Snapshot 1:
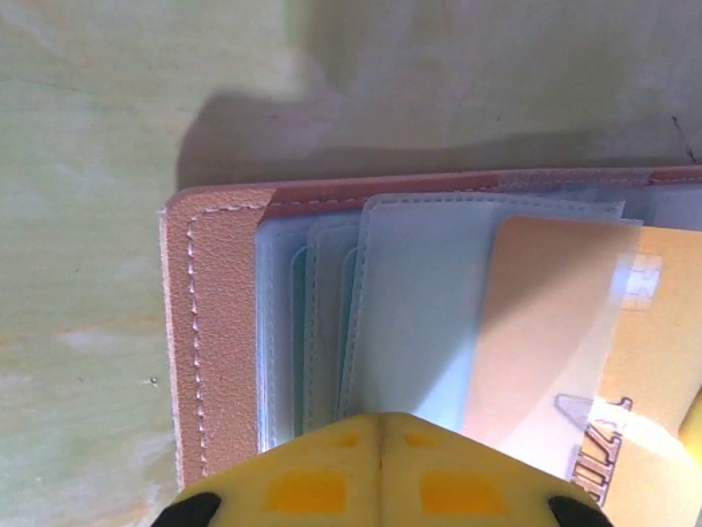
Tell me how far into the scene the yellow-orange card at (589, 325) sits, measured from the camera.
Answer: 0.100 metres
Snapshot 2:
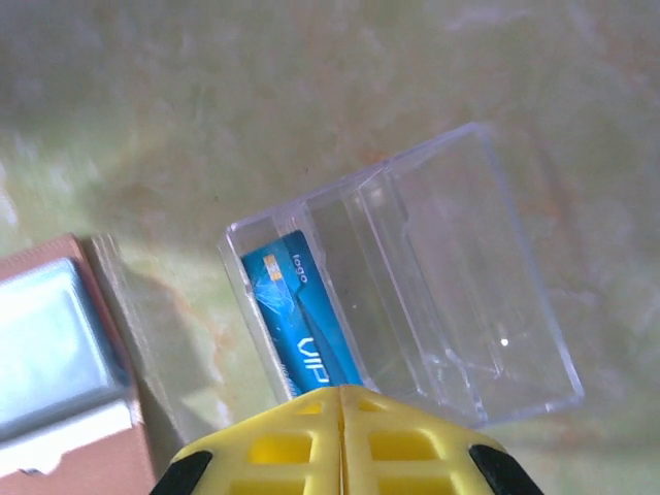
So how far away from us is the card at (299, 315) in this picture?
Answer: 0.168 metres
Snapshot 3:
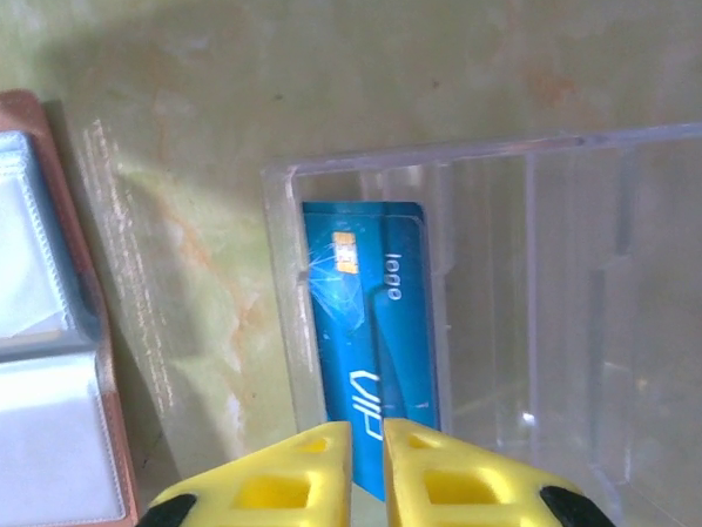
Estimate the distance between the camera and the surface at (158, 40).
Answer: 0.139 metres
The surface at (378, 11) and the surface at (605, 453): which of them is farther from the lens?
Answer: the surface at (605, 453)
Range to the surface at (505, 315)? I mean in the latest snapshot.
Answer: 0.150 metres
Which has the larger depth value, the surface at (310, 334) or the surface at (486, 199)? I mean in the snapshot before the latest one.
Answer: the surface at (486, 199)
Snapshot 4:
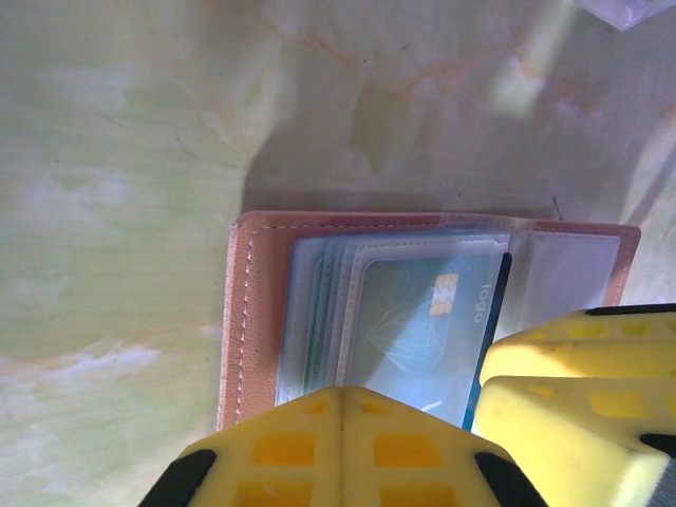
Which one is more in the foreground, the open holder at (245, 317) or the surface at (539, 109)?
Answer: the open holder at (245, 317)
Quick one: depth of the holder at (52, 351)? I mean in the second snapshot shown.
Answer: 0.191 metres
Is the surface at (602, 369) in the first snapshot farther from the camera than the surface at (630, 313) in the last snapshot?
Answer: no
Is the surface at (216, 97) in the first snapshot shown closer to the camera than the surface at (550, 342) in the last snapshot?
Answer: yes
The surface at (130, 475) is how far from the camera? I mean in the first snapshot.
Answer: 0.089 metres
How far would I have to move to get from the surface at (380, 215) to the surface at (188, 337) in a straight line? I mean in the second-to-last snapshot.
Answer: 0.091 metres
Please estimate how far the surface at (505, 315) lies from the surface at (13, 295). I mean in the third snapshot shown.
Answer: 0.158 metres
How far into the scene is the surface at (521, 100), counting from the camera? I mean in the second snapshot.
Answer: 0.197 metres
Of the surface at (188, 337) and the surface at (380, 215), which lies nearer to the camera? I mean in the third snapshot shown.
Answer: the surface at (380, 215)
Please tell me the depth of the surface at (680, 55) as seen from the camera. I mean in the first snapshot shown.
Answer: 0.111 metres
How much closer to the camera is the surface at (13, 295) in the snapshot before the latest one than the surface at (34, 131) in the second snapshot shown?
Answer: 0.059 metres
